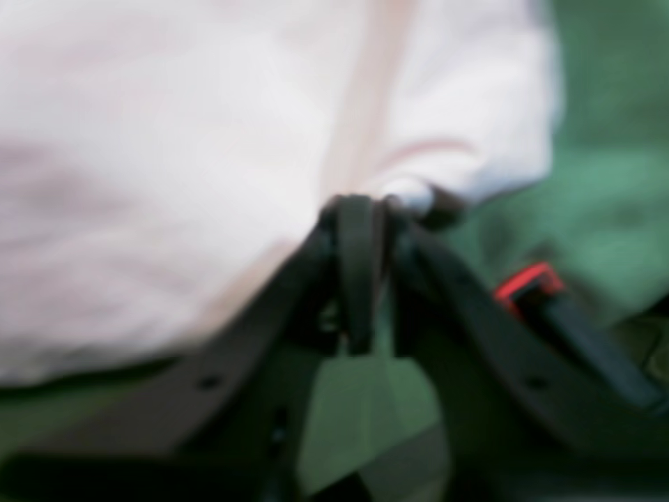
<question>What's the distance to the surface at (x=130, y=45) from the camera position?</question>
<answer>0.177 m.</answer>
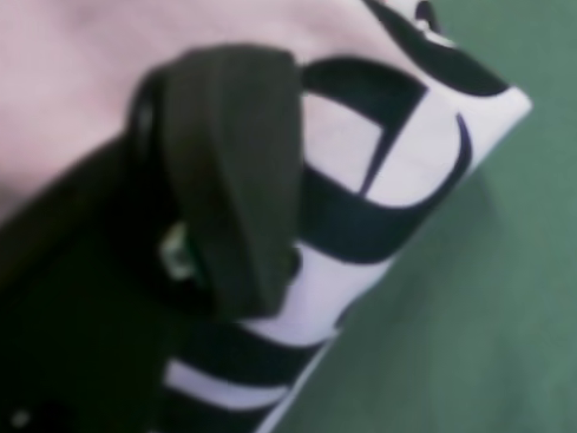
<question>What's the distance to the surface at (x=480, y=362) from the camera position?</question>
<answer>0.208 m.</answer>
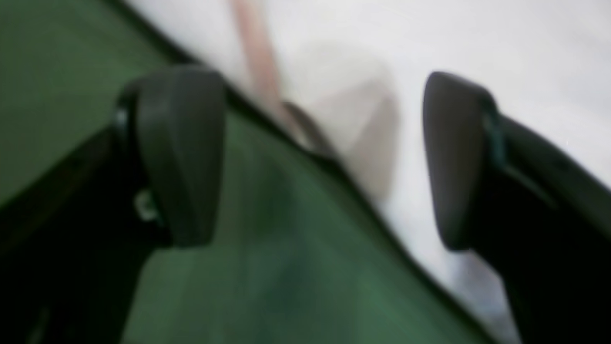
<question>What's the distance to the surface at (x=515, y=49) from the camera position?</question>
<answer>0.132 m.</answer>
